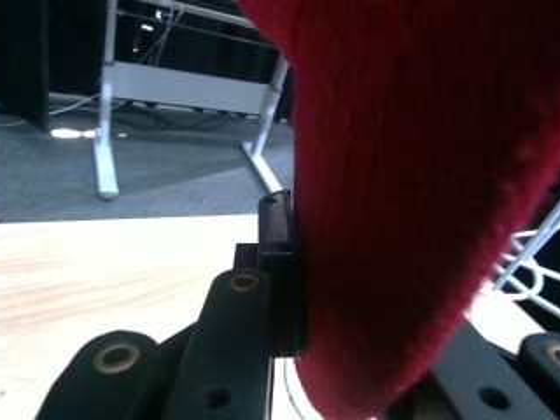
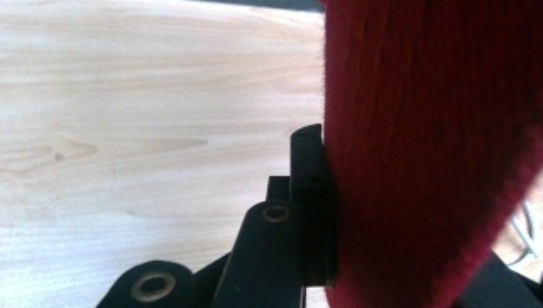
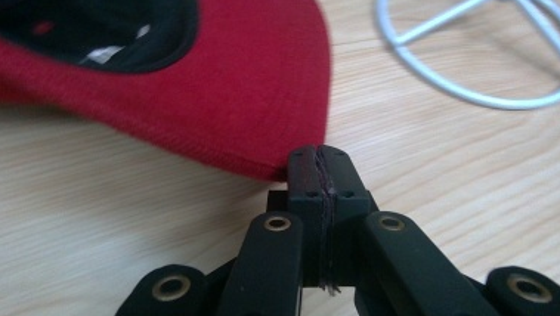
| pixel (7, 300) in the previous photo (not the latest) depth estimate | 0.18 metres |
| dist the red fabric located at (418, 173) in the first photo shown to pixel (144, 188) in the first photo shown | 1.57 metres |
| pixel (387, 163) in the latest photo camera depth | 0.16 metres |
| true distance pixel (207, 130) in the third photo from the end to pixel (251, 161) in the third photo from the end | 0.35 metres |
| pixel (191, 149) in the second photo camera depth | 0.26 metres |
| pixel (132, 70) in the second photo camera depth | 0.30 metres |
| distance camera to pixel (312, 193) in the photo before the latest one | 0.09 metres |
